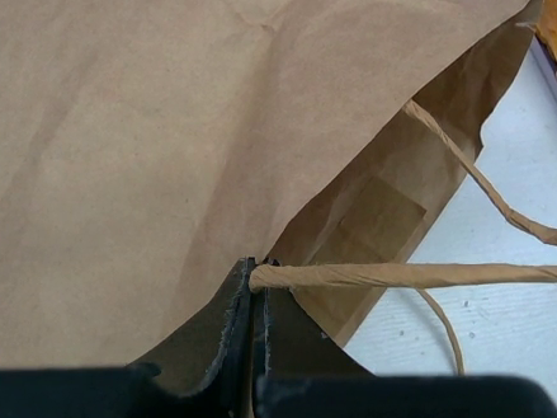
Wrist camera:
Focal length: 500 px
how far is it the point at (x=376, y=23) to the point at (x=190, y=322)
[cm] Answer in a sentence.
The point at (x=376, y=23) and the point at (x=190, y=322) are 14.2cm apart.
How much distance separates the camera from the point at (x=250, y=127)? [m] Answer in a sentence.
Seen from the camera, the point at (x=250, y=127) lies at a depth of 0.190m.
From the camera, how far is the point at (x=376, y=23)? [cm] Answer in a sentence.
The z-distance from the camera to the point at (x=376, y=23) is 18.9cm.
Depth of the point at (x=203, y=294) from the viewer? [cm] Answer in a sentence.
The point at (x=203, y=294) lies at roughly 17.2cm from the camera.
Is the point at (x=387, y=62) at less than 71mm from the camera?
No.
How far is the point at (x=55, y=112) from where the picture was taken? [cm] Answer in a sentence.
The camera sees the point at (x=55, y=112) at a depth of 23.4cm.
